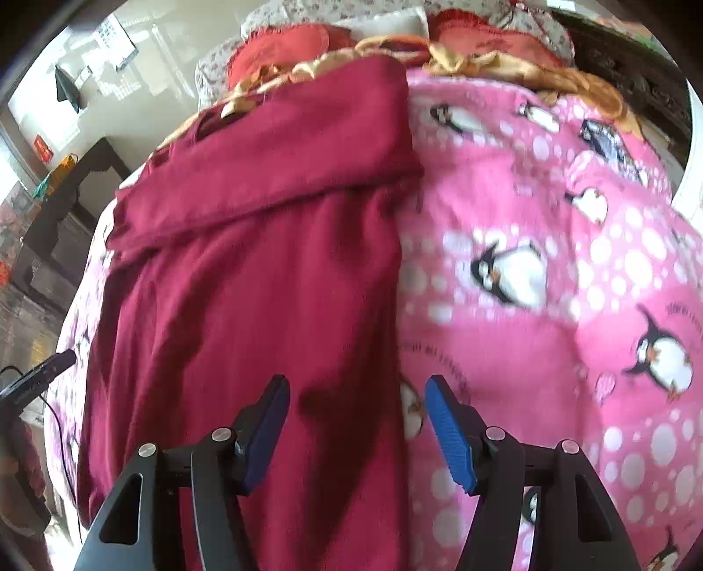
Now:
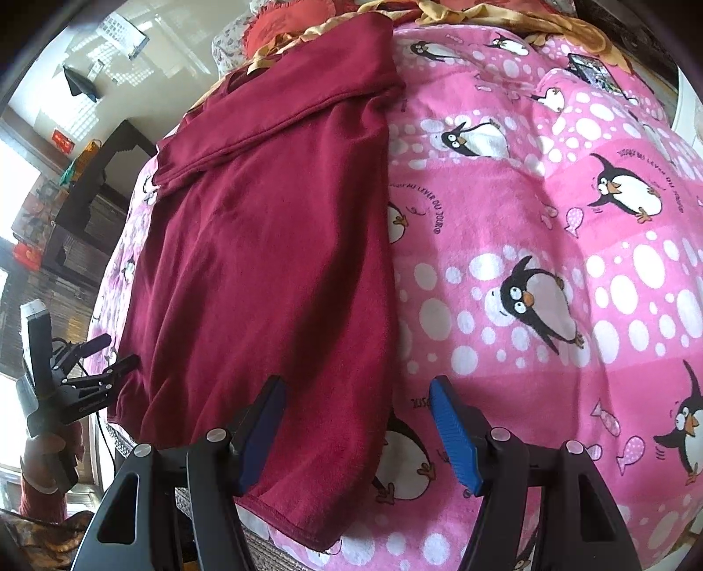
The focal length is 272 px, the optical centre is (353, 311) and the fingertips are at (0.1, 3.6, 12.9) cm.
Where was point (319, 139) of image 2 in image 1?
[304, 244]
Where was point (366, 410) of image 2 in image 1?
out of view
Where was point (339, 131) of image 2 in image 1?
[333, 241]
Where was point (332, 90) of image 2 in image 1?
[327, 170]
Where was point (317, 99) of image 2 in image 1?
[304, 178]
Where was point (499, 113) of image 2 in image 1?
[540, 231]
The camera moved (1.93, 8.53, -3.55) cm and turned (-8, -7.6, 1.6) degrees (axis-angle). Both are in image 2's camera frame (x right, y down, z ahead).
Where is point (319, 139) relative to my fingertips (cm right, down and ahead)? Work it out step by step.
Match in image 1: (304, 244)
Lens distortion: too large to triangulate
Depth by eye: about 21.0 cm
Right of the camera: about -3.1 cm
Down from the camera: about -15.7 cm
Offset = (right, down, depth) - fingertips = (-3.1, -15.7, 21.0) - (0.1, 3.6, 12.9) = (-3.2, -19.3, 8.1) cm
Would the fingertips close on that exact spot? no
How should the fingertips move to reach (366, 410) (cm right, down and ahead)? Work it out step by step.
Match in image 1: out of view, so can't triangulate
Depth by eye: about 11.7 cm
Right of the camera = (x - centre x) * depth / focal length = (366 - 353) * 11.7 / 272 = 0.6 cm
Down from the camera = (y - centre y) * depth / focal length = (410 - 311) * 11.7 / 272 = 4.3 cm
Offset = (right, down, depth) - fingertips = (0.6, 4.3, 11.7) - (0.1, 3.6, 12.9) = (0.5, 0.7, -1.2) cm
Would the fingertips close on that exact spot? yes
